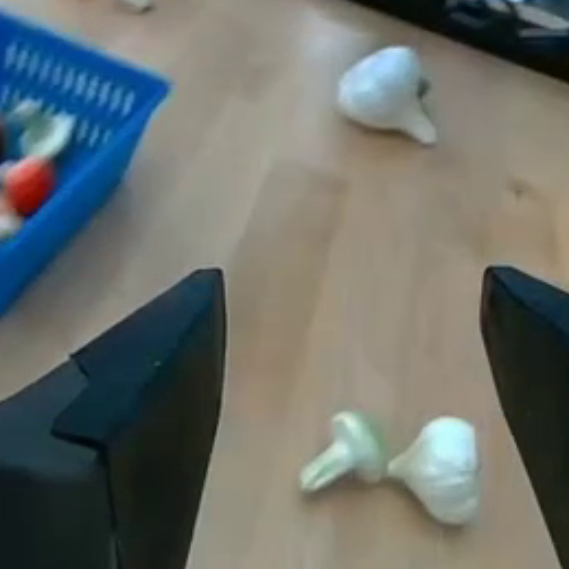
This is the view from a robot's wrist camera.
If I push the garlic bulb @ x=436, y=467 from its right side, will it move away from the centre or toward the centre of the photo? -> Toward the centre
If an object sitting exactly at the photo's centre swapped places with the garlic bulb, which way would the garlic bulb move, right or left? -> Left
